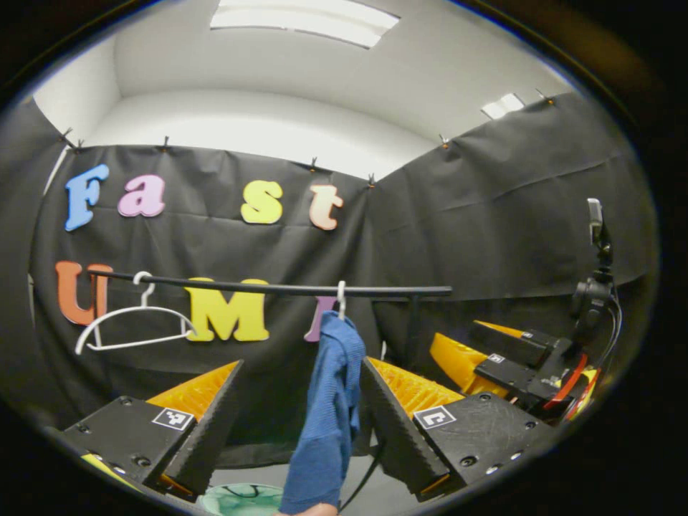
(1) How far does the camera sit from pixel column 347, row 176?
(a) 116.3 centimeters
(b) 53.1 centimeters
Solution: (a)
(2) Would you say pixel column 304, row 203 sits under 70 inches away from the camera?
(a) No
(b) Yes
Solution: (b)
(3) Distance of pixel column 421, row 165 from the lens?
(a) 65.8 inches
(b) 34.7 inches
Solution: (b)
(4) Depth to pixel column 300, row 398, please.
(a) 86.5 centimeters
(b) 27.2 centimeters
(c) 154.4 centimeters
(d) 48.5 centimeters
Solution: (a)
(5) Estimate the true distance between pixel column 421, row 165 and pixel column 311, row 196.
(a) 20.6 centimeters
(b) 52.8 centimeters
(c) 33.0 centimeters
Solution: (b)
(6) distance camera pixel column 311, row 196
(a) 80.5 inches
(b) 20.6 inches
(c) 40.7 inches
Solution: (c)
